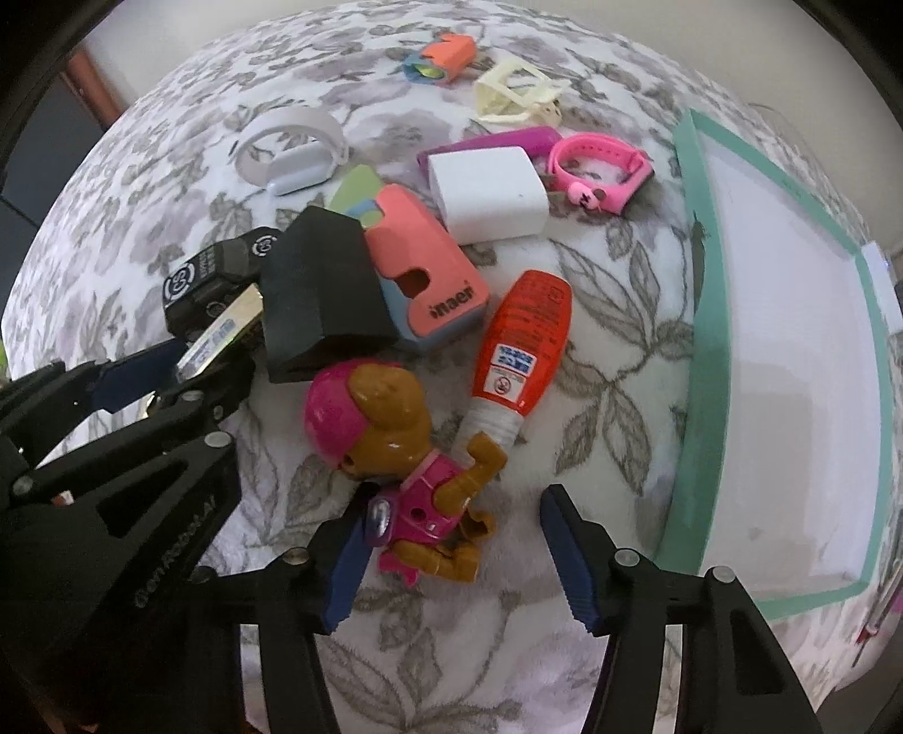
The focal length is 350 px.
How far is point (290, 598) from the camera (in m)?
0.060
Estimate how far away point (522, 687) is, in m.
0.106
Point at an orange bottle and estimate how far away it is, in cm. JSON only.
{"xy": [525, 340], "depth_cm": 11.4}
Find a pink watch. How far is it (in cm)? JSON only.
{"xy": [591, 195], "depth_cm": 13.3}
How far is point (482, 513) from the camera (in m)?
0.114
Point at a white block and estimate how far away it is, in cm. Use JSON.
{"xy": [490, 192], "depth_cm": 11.8}
